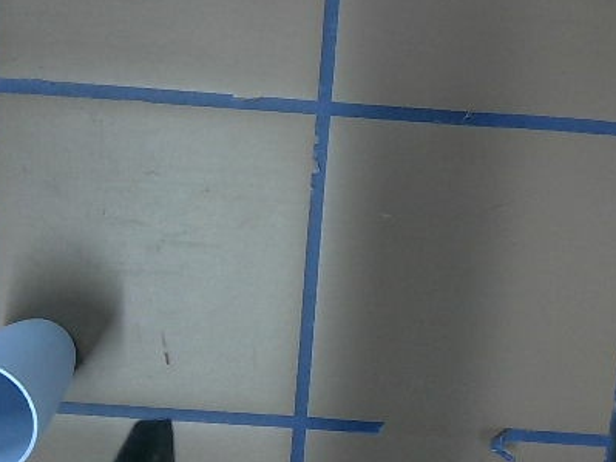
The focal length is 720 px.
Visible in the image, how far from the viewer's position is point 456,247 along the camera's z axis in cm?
51.4

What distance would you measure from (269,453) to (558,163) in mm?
303

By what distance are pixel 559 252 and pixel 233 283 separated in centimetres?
23.6

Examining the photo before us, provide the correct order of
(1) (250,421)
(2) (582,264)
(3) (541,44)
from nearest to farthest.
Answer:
(3) (541,44)
(2) (582,264)
(1) (250,421)

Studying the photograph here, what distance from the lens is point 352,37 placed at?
1.577 ft

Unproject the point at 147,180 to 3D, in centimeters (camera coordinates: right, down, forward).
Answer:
(-11.3, -3.6, 50.8)

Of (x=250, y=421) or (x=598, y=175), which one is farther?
(x=250, y=421)

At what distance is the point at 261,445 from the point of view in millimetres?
555

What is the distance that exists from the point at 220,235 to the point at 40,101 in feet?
0.507

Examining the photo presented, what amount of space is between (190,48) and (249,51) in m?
0.040

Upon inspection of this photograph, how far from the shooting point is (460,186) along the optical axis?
50.3cm

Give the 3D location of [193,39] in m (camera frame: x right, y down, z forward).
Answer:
(-0.078, -0.131, 0.484)

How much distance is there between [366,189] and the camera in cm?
50.5

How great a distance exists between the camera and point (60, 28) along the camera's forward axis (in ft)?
1.588

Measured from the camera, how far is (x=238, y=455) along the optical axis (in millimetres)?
557

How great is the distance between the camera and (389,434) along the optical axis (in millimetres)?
550

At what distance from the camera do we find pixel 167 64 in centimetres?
48.8

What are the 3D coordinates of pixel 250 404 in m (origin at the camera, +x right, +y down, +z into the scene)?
(-0.042, 0.129, 0.547)

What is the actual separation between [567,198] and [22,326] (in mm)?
393

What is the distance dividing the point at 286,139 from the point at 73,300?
0.641 ft

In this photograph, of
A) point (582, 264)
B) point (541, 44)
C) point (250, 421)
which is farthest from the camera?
point (250, 421)

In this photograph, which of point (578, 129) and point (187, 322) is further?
point (187, 322)
